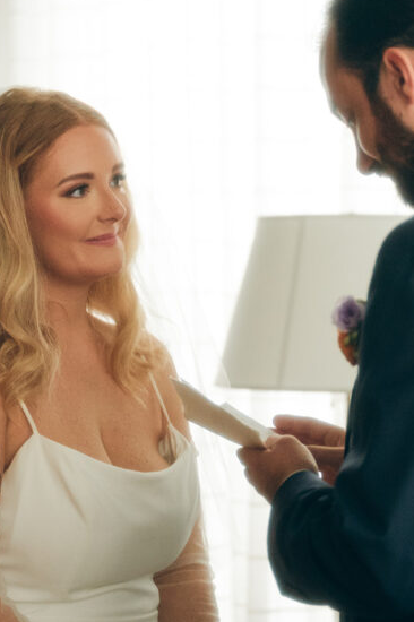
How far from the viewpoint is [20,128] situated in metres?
1.76

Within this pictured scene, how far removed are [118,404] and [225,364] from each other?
0.39 metres

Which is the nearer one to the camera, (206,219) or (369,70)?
(369,70)

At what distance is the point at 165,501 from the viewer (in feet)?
5.71

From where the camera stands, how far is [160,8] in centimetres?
294

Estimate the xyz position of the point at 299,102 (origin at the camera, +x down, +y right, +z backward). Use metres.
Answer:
(-0.56, 0.25, -2.86)

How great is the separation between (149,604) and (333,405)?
114 centimetres

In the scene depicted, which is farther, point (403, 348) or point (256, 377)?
point (256, 377)

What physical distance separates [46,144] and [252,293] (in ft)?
1.94

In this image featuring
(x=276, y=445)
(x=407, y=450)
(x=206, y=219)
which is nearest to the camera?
(x=407, y=450)

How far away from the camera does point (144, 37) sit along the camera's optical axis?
117 inches

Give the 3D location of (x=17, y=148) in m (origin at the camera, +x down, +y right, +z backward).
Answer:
(-0.27, -0.32, -1.76)

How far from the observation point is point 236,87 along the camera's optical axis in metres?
2.90

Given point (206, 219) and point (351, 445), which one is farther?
point (206, 219)

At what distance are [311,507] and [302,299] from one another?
826 millimetres

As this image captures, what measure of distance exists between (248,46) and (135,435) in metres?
1.45

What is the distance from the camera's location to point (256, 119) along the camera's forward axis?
2861mm

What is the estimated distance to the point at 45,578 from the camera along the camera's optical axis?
1636 millimetres

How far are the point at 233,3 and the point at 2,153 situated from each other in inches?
53.2

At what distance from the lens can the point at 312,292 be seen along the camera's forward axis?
6.89ft

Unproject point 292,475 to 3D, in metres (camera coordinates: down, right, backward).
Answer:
(0.22, 0.11, -1.43)

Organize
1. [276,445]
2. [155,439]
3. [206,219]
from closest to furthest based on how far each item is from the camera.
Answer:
1. [276,445]
2. [155,439]
3. [206,219]

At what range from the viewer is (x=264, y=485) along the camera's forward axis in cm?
150
